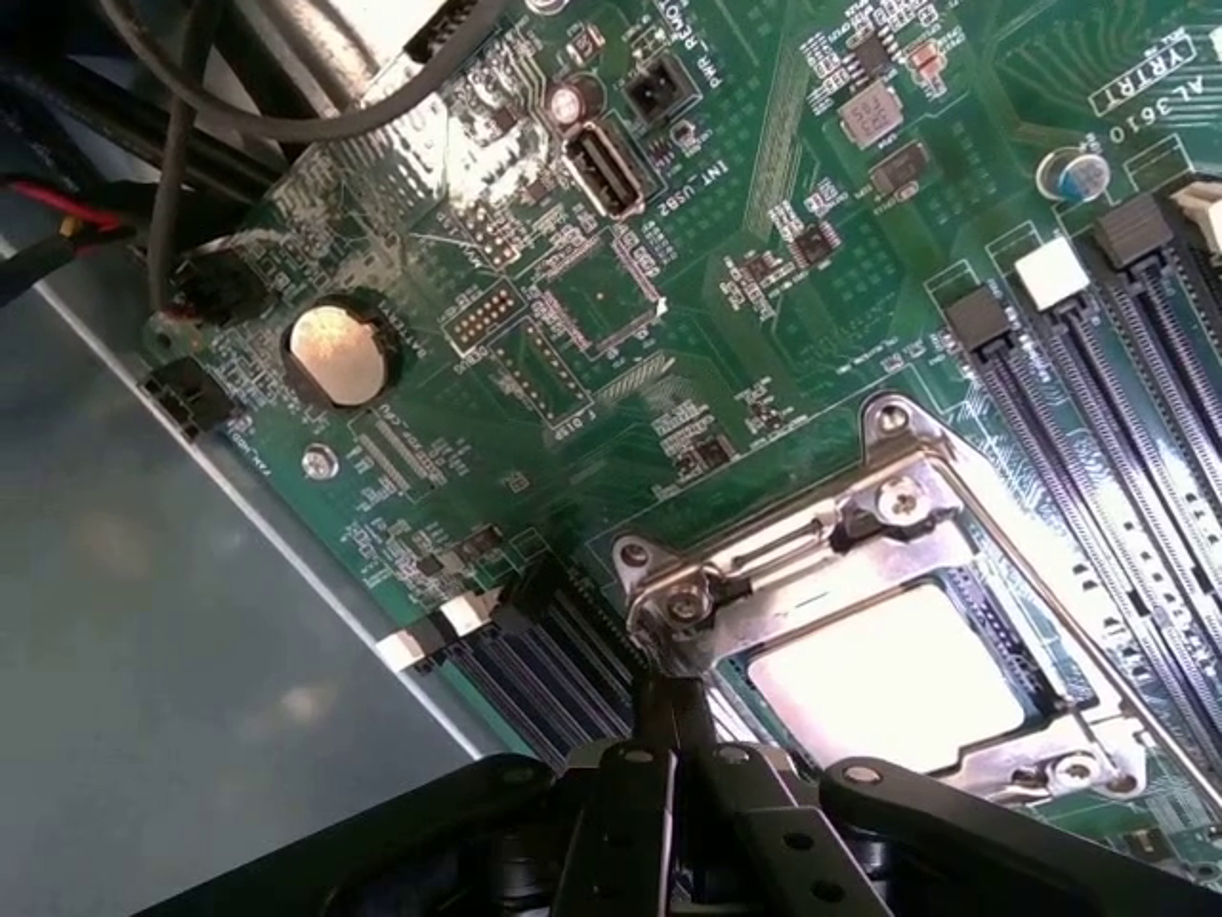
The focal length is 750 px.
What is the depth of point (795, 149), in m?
0.12
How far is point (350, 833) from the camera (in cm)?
8.5
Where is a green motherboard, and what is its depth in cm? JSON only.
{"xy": [629, 346], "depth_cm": 13.5}
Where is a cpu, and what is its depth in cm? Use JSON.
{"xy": [886, 679], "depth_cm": 14.5}
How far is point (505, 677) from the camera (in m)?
0.17
